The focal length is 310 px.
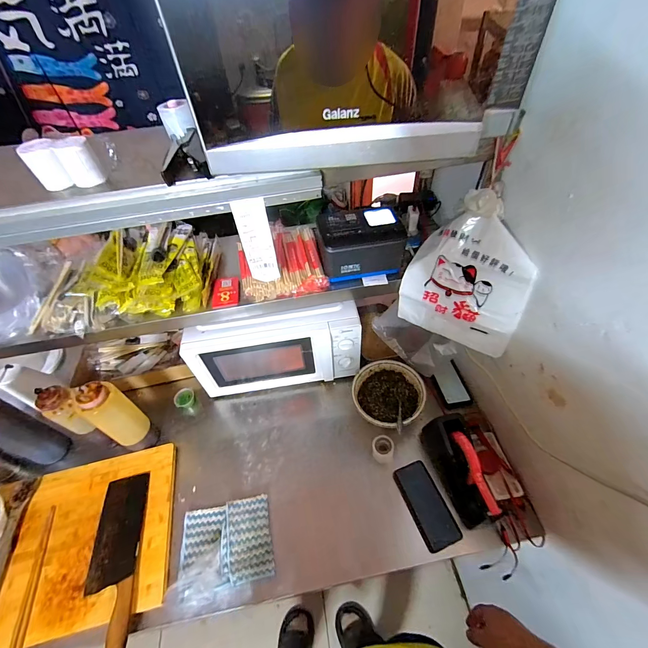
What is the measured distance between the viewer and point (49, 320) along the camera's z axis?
26.00 inches

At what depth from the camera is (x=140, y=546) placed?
0.66 metres

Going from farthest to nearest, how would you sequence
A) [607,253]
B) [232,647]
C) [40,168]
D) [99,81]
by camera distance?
[99,81] → [232,647] → [40,168] → [607,253]

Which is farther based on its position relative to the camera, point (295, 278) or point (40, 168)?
point (295, 278)

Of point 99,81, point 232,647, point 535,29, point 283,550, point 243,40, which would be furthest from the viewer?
point 99,81

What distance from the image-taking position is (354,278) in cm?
73.9

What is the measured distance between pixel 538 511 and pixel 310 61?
122.4cm

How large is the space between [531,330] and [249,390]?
720mm

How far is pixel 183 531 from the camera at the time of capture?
687mm

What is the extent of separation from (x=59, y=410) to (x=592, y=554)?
108.3 centimetres

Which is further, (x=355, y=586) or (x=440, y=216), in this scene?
(x=355, y=586)

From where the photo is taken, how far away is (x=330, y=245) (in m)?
0.67

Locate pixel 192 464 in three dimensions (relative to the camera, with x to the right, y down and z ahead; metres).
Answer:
(-0.333, 0.354, 0.790)

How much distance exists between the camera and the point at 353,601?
121.6 cm

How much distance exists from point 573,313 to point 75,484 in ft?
3.58

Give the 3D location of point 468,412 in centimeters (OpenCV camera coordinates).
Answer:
(38.6, 23.6, 83.6)

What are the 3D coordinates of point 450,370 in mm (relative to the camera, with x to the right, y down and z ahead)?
(364, 135, 902)

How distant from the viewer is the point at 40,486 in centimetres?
74.2

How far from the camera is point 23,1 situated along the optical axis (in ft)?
4.05

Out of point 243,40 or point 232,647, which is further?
point 232,647

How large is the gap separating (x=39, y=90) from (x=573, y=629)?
258.9cm

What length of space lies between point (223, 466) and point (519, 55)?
935 mm

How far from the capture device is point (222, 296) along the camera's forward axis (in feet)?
2.35
